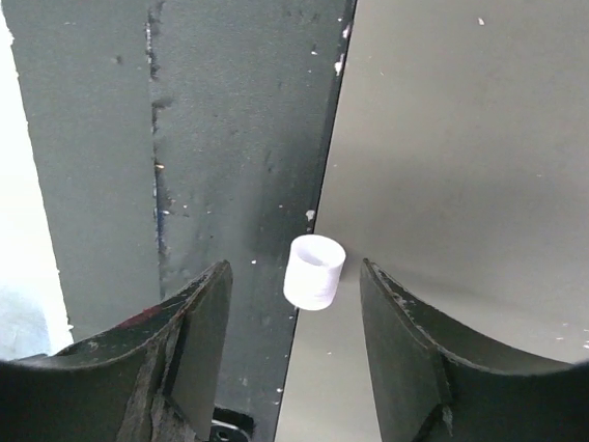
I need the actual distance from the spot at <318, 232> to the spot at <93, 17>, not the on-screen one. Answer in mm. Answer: My estimate is 106 mm.
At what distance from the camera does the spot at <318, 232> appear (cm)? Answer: Somewhere near 15.6 cm.
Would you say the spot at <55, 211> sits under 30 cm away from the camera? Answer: yes
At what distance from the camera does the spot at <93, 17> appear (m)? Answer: 0.132 m, roughly.
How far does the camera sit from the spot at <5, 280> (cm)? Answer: It's roughly 21.2 cm from the lens.
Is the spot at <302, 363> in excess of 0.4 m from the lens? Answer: no
